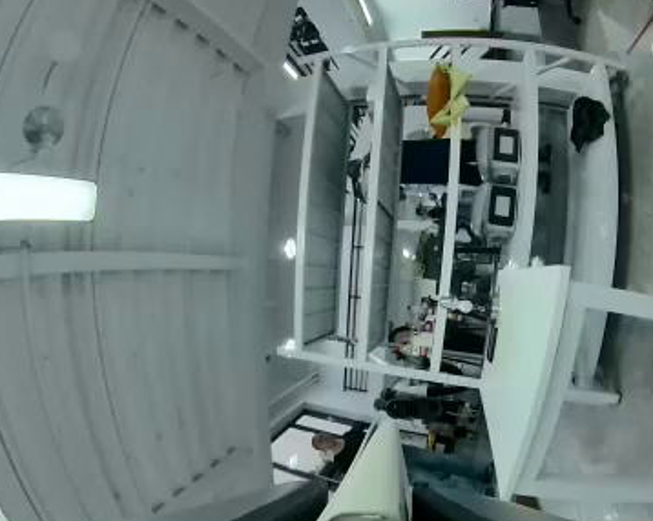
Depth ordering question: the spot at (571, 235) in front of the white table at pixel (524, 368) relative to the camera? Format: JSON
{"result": false}
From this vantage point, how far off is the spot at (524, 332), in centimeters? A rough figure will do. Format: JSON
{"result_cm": 59}
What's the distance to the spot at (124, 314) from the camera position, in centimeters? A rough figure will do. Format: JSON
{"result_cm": 161}
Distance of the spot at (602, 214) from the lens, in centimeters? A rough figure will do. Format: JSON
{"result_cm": 104}
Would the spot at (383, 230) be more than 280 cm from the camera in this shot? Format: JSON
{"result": false}
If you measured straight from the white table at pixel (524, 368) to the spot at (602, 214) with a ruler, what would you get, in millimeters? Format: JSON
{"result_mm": 1177}
